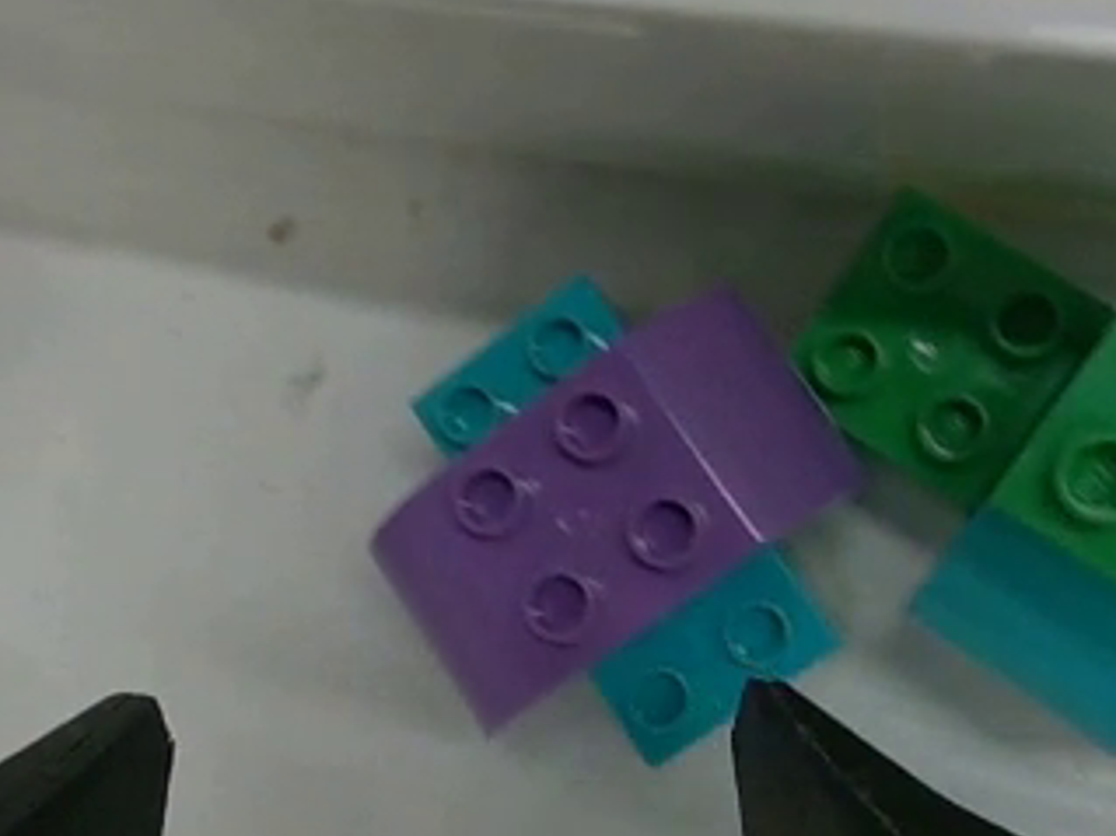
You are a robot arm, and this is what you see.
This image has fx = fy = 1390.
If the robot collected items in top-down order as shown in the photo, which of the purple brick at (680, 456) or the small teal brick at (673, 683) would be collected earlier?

the purple brick

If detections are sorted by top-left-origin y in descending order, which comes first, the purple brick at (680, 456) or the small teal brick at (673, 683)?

the small teal brick

